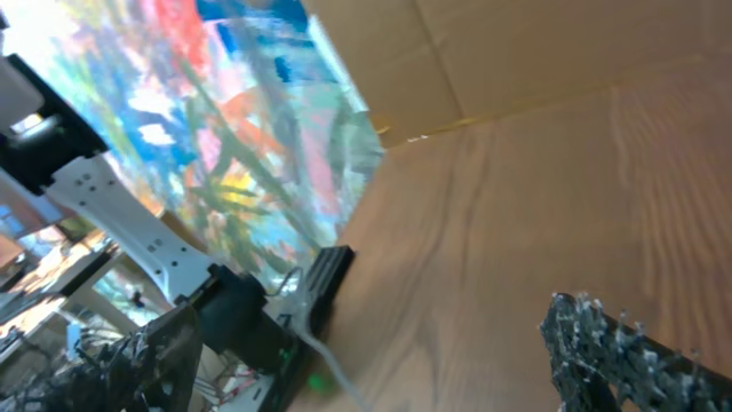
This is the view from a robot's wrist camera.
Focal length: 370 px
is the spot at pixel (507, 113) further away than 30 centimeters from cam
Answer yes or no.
yes
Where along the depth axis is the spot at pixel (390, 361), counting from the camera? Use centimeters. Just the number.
42.5
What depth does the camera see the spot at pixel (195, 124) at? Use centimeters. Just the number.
117.0
